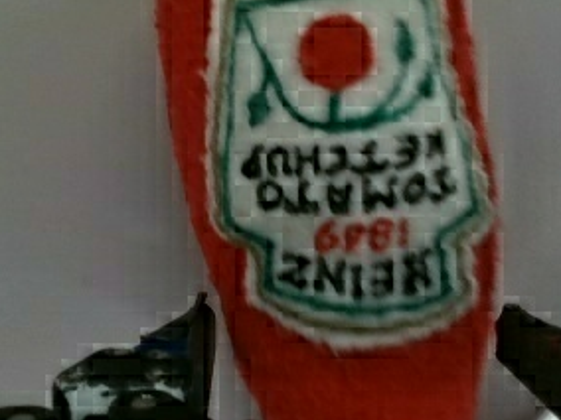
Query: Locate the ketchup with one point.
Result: (x=332, y=178)
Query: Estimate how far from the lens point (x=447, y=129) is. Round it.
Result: Maybe 14 centimeters.
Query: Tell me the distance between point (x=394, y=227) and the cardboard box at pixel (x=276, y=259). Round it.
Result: I can't see the cardboard box here.
